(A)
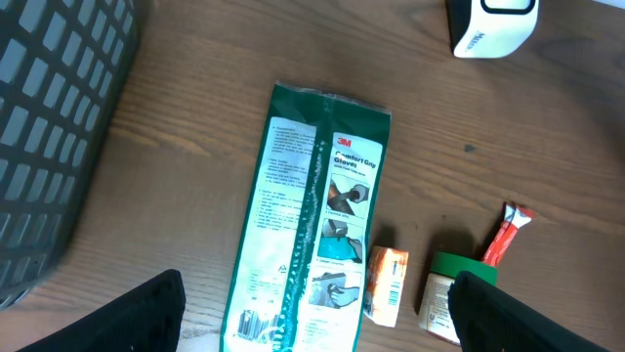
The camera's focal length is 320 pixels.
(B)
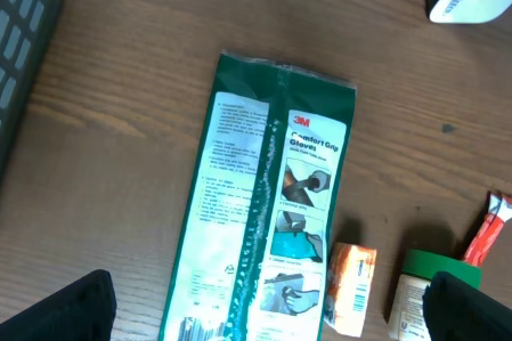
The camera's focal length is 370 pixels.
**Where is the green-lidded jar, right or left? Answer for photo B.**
Right.

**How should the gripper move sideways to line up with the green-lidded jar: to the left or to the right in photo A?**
Right.

